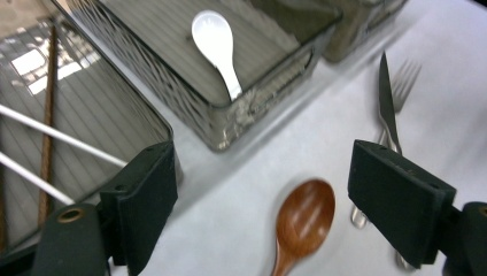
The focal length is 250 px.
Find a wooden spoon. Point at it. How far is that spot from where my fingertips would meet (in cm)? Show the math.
Where the fingertips would meet: pixel (266, 152), depth ≈ 11.2 cm
Wooden spoon: pixel (307, 212), depth ≈ 19.4 cm
Ahead = object depth - fingertip depth = 19.4 - 11.2 = 8.2 cm
Right of the fingertips ≈ 4.0 cm
Down from the fingertips ≈ 5.2 cm
Total distance = √(ahead² + right² + down²) = √(8.2² + 4.0² + 5.2²) = 10.5 cm
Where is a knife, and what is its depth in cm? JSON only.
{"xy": [386, 104], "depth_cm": 26.2}
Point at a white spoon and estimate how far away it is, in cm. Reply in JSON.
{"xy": [210, 29], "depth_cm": 26.4}
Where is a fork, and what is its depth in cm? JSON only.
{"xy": [404, 77], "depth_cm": 29.4}
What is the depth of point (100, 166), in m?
0.21
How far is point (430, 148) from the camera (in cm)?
25.2
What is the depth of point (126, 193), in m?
0.06
